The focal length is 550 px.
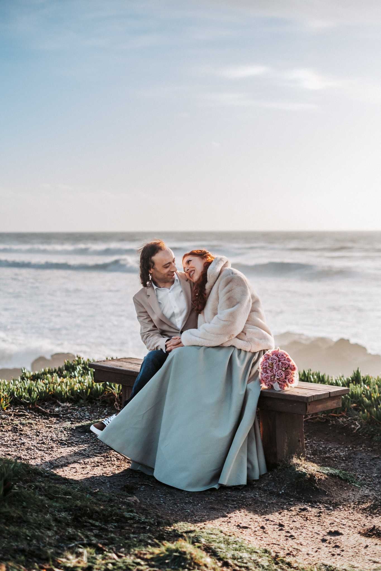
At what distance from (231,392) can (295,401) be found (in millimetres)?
441

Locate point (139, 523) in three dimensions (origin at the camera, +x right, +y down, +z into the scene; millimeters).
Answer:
(-241, 1135, 2627)

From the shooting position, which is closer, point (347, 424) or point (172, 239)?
point (347, 424)

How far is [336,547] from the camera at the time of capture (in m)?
2.83

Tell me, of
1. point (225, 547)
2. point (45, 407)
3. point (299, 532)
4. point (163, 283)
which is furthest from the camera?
point (45, 407)

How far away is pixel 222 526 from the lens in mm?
2973

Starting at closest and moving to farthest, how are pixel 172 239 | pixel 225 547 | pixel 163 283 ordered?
1. pixel 225 547
2. pixel 163 283
3. pixel 172 239

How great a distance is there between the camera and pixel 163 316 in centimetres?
450

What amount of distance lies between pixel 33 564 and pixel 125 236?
195ft

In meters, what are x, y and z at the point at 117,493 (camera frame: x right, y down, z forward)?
(-0.44, 1.26, 3.35)

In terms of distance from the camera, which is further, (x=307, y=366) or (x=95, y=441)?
(x=307, y=366)

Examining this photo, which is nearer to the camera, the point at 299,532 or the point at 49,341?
the point at 299,532

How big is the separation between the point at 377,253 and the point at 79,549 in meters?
30.3

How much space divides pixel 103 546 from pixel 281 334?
10703 millimetres

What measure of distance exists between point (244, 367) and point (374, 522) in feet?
4.17

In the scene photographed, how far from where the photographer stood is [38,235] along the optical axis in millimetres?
61281

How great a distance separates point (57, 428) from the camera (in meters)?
5.05

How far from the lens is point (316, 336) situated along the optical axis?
12.6 m

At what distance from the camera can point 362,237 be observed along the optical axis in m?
51.0

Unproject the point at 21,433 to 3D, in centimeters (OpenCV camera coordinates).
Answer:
(-149, 131, 484)

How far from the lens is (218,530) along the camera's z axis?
2803 mm

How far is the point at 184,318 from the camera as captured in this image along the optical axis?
178 inches

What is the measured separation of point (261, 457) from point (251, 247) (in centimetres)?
3345
